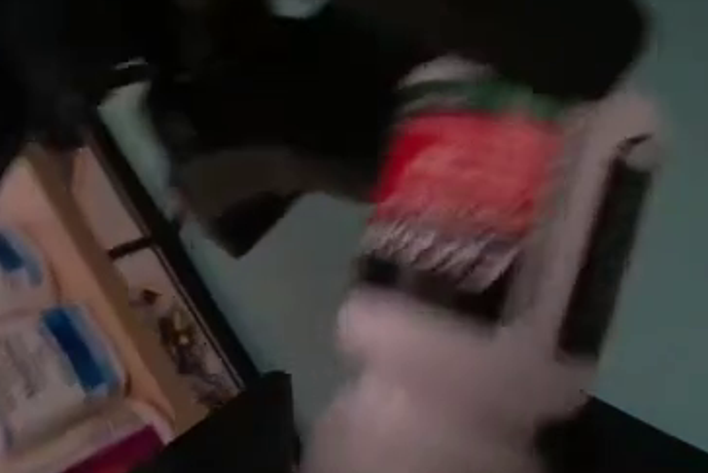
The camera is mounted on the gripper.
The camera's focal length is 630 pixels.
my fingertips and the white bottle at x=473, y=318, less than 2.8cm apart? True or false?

False.

